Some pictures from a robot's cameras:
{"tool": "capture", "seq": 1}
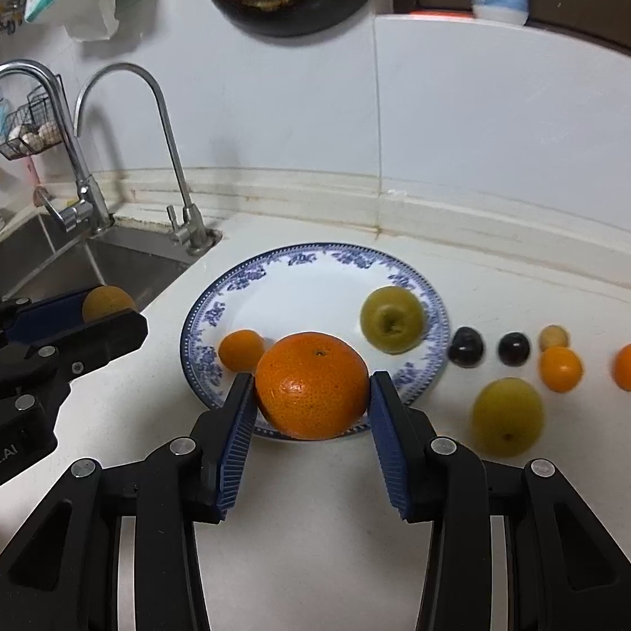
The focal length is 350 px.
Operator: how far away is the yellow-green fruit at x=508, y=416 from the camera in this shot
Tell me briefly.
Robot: Estimated at 16.4 cm.
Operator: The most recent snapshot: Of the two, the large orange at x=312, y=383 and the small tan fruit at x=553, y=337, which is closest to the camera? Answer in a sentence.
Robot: The large orange is closer.
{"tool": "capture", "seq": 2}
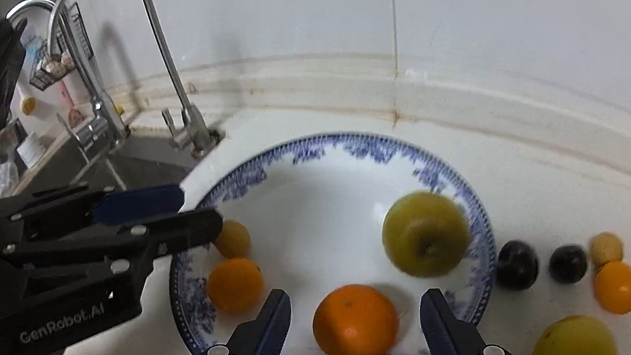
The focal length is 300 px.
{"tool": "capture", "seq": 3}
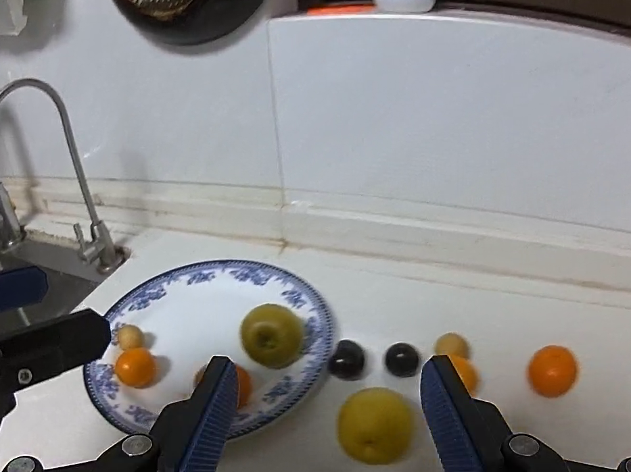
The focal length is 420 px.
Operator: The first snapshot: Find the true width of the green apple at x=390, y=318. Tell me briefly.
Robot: 4.9 cm, roughly.
